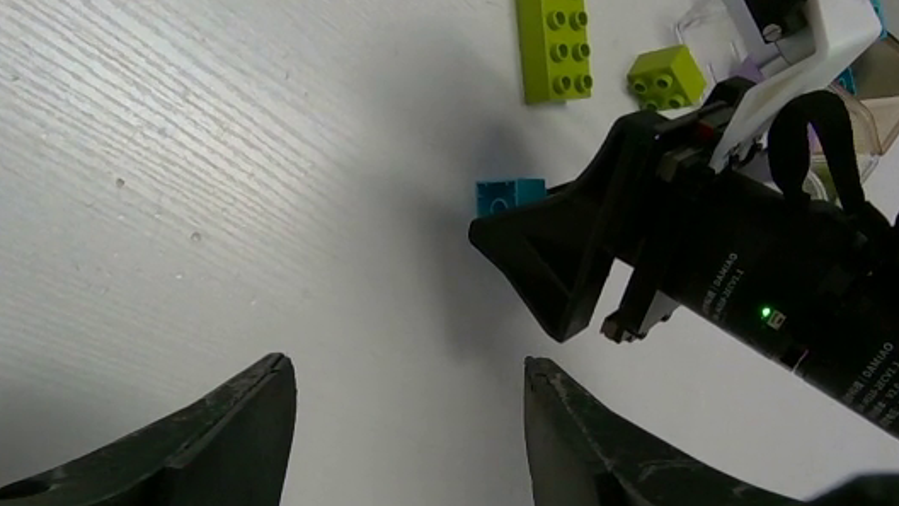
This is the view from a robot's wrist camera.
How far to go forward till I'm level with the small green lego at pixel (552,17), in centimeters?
About 23.9 centimeters
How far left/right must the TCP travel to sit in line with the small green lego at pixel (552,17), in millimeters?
64 millimeters to the right
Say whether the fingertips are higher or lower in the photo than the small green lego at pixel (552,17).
Lower
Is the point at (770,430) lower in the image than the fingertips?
Yes
